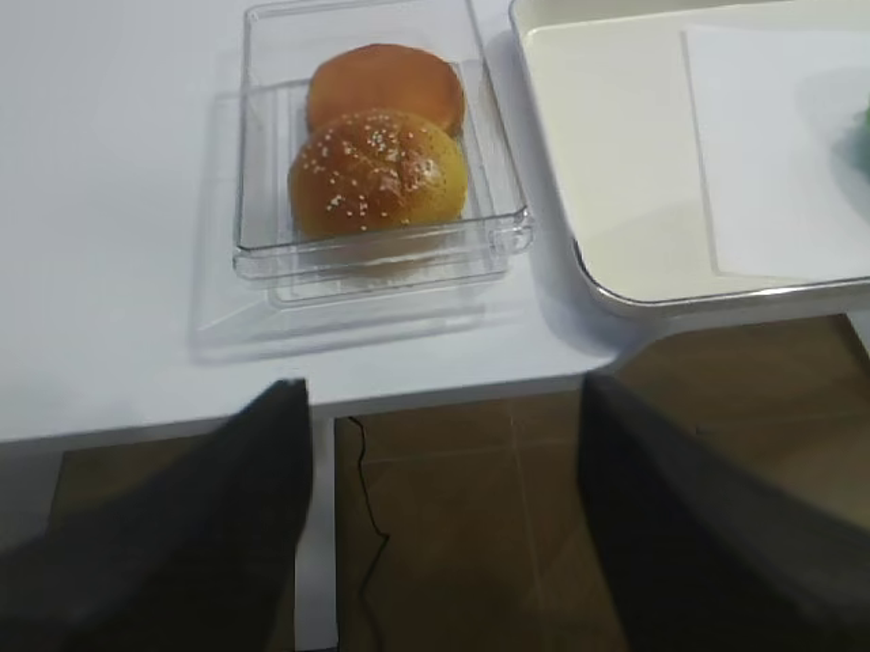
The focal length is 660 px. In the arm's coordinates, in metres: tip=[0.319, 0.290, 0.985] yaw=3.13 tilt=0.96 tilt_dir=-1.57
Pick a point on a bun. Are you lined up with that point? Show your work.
Bun: pixel (397, 78)
Going straight down, the gripper lands at: (441, 600)
Offset right in the picture ~ -0.023 m
Offset up in the picture ~ 0.279 m
Picture right, in the arm's axes = (cos(yaw), sin(yaw)) = (cos(3.13), sin(3.13)) = (-1.000, 0.012)
Picture up, in the arm's axes = (-sin(yaw), cos(yaw)) = (-0.012, -1.000)
Move = offset right * picture right + offset up * picture up = -0.023 * (-1.000, 0.012) + 0.279 * (-0.012, -1.000) = (0.020, -0.279) m
Goal = tip + move = (0.319, 0.290) + (0.020, -0.279) = (0.339, 0.011) m
Distance to move = sqrt(0.020**2 + (-0.279)**2) = 0.280 m
Lined up (within 0.02 m)? 0.280 >= 0.02, so no
